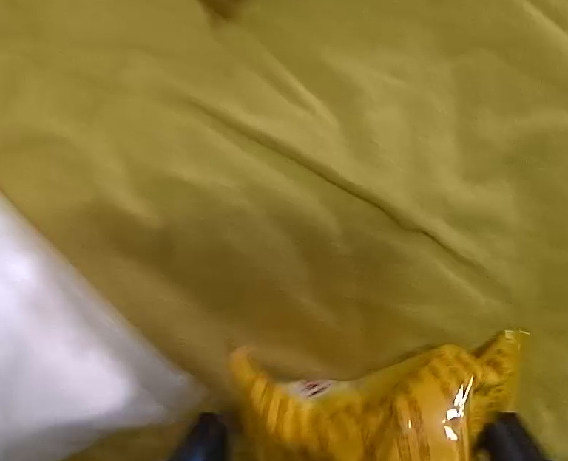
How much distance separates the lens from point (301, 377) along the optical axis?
107mm

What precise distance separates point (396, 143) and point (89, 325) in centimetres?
8.4

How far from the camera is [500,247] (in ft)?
0.327

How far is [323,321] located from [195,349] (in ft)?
0.106

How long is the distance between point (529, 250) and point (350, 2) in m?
0.073

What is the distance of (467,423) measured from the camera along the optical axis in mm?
86

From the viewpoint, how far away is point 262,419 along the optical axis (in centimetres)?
9.3

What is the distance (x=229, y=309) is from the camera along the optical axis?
0.106 metres

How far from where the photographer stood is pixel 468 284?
10.1cm

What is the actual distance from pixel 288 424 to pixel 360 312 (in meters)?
0.031

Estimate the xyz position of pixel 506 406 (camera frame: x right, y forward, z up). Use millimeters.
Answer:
(54, 96, -43)

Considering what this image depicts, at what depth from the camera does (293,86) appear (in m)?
0.098

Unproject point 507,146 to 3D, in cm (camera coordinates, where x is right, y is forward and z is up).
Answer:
(5.1, 9.6, 2.1)

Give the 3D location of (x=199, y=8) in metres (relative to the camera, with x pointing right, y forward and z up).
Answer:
(-0.021, 0.096, 0.052)

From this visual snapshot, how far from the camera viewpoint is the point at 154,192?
0.103 metres

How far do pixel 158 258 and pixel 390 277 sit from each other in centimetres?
5.4

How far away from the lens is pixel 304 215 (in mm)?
102
